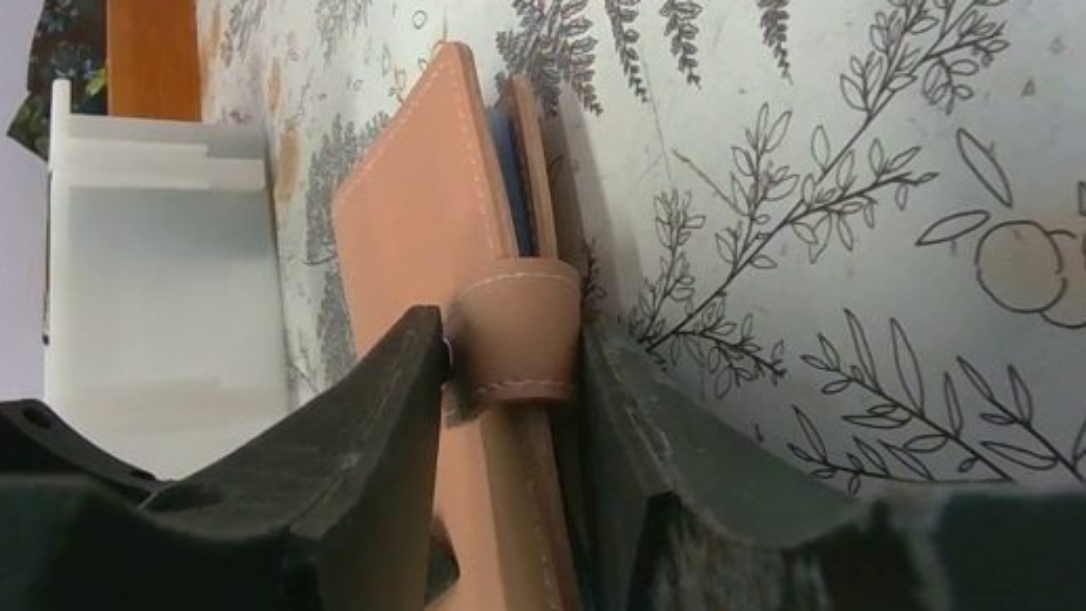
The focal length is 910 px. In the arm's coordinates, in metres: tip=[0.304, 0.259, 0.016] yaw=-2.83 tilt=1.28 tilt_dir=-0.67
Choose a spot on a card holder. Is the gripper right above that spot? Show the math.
Card holder: pixel (431, 246)
Spot straight below the gripper: (591, 332)
Offset right in the image ≈ -0.018 m
Offset up in the image ≈ 0.015 m
Image right, in the arm's axes = (cos(yaw), sin(yaw)) = (cos(-2.83), sin(-2.83)) = (-0.952, -0.307)
Image up, in the arm's axes = (-sin(yaw), cos(yaw)) = (0.307, -0.952)
Move = offset right × image right + offset up × image up = -0.018 × (-0.952, -0.307) + 0.015 × (0.307, -0.952) = (0.022, -0.009) m
Target = tip + move = (0.304, 0.259) + (0.022, -0.009) = (0.326, 0.250) m
Distance to move = √(0.022² + (-0.009)²) = 0.024 m
Lined up (within 0.02 m)? 0.024 ≥ 0.02, so no
